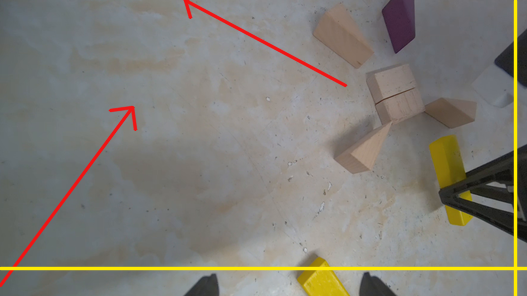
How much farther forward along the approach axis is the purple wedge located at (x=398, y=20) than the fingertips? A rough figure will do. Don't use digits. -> twenty-three centimetres
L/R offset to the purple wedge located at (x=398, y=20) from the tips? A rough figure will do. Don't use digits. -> right: fourteen centimetres
